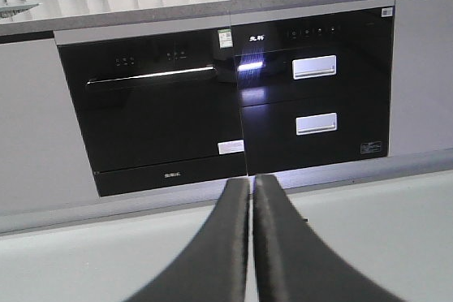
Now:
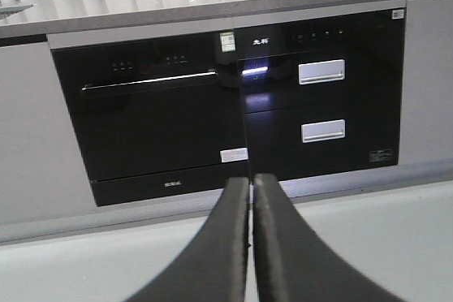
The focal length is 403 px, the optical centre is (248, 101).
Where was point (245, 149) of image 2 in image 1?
[241, 141]
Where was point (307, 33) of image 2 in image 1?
[300, 30]
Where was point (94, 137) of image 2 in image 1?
[98, 129]
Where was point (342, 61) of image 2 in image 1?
[334, 57]
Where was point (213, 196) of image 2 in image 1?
[211, 187]
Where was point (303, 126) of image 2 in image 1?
[297, 119]
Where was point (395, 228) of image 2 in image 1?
[385, 216]
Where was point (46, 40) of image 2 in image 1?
[53, 36]
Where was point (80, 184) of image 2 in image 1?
[84, 175]
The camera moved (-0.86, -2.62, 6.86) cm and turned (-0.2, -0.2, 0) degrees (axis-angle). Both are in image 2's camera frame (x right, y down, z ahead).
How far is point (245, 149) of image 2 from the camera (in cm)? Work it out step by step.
Match in image 1: (241, 141)
Lens distortion: small
Without the rotation = (241, 141) rotated by (0.2, 0.2, 0) degrees = (242, 140)
Disparity in y = 140 - 149 = -9 px, too small to triangulate
Depth by eye ≈ 150.0 cm
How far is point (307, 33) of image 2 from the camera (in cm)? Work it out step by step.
Match in image 1: (300, 30)
Lens distortion: small
Without the rotation = (300, 30) rotated by (0.2, 0.2, 0) degrees = (301, 29)
Disparity in x = 301 - 307 = -6 px, too small to triangulate
Depth by eye ≈ 135.4 cm
